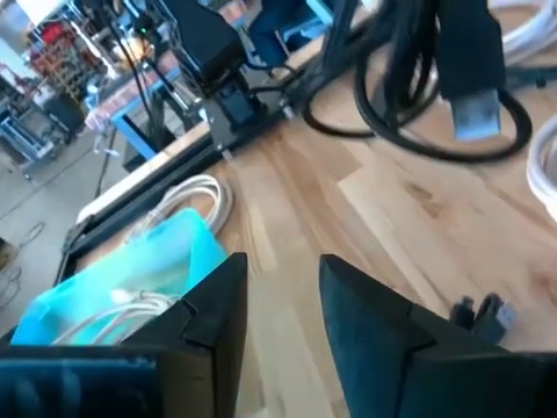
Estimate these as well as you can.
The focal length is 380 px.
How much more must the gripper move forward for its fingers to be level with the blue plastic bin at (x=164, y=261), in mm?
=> approximately 286 mm
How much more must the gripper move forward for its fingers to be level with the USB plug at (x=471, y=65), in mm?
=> approximately 17 mm
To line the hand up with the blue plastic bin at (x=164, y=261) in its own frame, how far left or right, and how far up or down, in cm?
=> 11.3 cm to the left / 14.4 cm down
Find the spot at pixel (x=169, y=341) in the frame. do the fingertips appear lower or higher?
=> higher
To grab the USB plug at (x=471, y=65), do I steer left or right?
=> right
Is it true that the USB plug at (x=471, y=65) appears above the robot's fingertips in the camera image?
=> yes
